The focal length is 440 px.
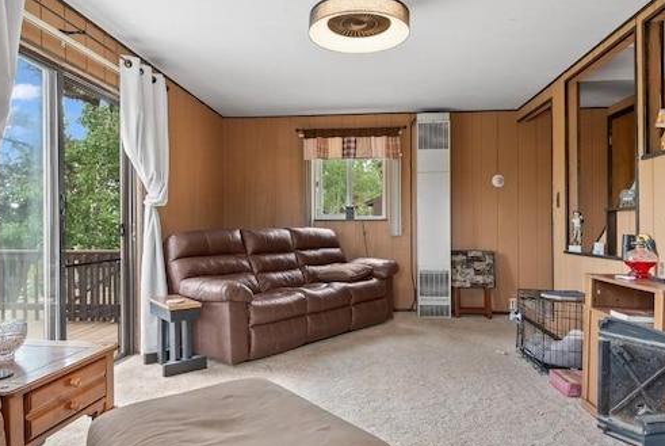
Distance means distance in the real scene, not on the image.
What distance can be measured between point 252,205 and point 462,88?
9.36 ft

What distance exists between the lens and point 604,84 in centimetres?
449

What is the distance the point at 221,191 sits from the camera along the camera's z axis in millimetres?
5618

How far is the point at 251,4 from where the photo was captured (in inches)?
109

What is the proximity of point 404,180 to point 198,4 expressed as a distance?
3.35 metres

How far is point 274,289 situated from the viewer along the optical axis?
420cm

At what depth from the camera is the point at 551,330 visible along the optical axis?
3.63 metres

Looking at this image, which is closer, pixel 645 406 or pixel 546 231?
pixel 645 406

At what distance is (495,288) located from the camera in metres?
5.30

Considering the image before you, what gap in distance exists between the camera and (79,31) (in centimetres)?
276

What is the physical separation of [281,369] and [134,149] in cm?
198

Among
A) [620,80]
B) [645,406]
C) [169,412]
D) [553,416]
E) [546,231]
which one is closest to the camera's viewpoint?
[169,412]

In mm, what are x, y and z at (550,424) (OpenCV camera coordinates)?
(1152, 1068, 2269)

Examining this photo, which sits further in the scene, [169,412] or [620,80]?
[620,80]

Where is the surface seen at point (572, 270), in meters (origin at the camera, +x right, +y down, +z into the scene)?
(2.14, 0.43, 3.90)

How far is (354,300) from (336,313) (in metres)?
0.29

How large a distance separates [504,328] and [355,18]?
3.39 m

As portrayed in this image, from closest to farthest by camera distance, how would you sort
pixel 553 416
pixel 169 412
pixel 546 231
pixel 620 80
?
pixel 169 412
pixel 553 416
pixel 620 80
pixel 546 231

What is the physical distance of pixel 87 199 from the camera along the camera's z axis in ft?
10.3

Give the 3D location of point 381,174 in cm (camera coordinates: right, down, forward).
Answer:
(62, -61, 559)

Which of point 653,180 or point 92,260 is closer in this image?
point 653,180

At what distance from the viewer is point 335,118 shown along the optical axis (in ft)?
18.4

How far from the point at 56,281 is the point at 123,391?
0.81m
